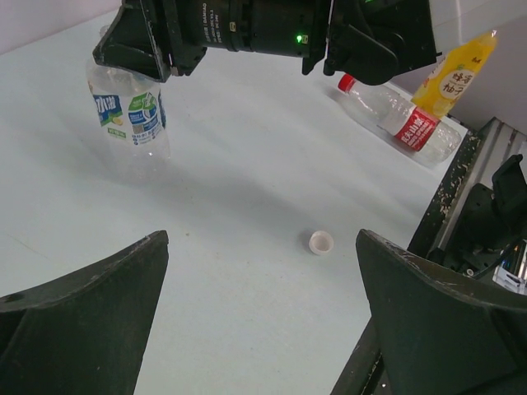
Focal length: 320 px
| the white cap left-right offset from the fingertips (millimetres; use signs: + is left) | -78 |
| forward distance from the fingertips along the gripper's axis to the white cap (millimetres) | 154 |
